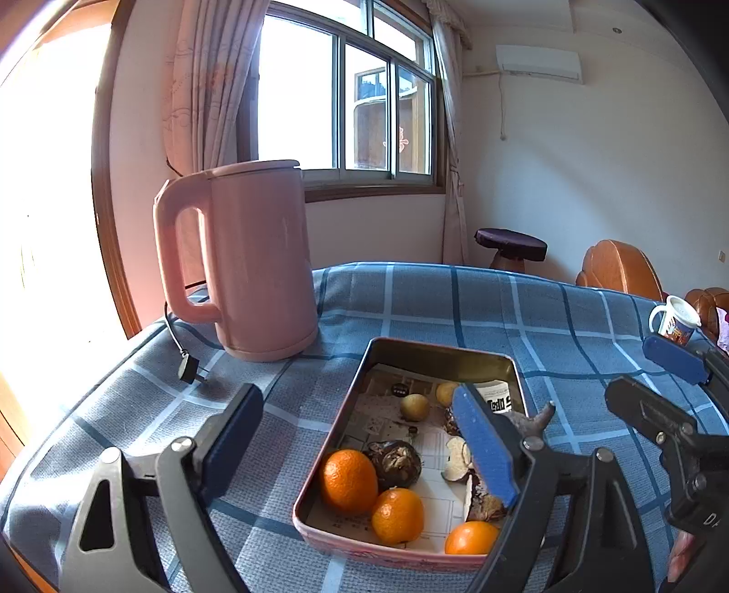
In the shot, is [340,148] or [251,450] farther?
[340,148]

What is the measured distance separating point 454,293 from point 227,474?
0.39 metres

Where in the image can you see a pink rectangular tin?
(365, 370)

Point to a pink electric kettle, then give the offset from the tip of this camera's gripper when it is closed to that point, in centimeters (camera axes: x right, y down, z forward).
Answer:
(255,260), offset (-10.6, -8.9, 14.7)

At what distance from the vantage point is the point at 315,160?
1248 millimetres

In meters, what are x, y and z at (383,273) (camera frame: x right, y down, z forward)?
(0.042, -0.059, 0.430)

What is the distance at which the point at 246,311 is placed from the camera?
295mm

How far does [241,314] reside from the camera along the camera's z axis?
0.29 m

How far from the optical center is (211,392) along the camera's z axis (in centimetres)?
26.4

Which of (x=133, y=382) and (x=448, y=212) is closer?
(x=133, y=382)

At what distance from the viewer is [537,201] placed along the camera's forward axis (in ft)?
6.27

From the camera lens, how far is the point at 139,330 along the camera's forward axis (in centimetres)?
76.5

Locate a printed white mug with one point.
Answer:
[677,322]

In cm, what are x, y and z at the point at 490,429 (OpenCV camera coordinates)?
(4.5, 4.0, 8.1)

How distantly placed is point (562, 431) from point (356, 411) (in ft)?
0.69

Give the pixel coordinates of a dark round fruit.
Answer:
[395, 463]

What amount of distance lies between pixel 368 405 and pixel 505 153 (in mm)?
2585

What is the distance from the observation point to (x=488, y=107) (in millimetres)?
1804

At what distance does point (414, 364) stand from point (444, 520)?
0.536 ft

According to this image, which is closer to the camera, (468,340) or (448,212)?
(468,340)

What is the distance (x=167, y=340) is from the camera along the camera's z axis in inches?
11.90
